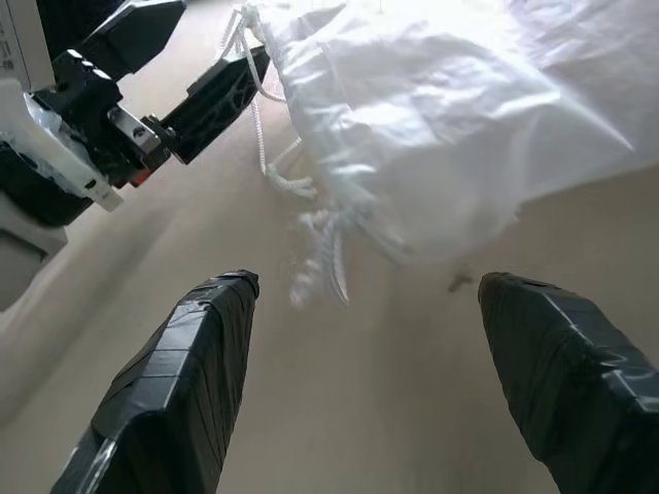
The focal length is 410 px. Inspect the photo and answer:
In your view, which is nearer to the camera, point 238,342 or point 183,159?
point 238,342

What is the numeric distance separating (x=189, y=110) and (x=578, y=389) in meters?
0.181

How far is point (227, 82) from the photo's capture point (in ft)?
0.609

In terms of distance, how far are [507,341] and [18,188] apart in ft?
0.615

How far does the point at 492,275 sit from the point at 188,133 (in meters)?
0.153

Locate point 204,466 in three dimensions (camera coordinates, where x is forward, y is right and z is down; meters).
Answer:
(0.064, -0.019, 0.035)

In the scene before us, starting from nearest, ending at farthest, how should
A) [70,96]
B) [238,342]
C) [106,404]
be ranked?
[106,404] → [238,342] → [70,96]

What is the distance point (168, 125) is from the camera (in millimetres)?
183

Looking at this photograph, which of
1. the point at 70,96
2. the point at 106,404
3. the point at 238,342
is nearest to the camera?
the point at 106,404

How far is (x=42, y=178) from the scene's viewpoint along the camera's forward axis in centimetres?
16.7

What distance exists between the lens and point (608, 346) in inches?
2.41

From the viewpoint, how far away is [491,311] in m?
0.092

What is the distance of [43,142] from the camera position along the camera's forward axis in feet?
0.495

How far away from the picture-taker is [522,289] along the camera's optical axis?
0.080 metres

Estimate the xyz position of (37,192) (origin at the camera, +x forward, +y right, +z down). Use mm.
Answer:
(169, -119, -23)

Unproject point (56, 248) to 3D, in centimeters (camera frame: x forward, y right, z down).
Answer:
(18.5, -12.2, 0.0)

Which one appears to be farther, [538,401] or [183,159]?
[183,159]

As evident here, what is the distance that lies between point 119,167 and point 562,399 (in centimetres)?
18.4

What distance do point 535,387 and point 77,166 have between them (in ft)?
0.576

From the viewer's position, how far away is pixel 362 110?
0.320ft

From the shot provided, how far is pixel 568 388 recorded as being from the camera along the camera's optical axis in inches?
2.52

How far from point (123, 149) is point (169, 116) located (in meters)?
0.025

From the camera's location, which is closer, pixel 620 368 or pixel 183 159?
pixel 620 368
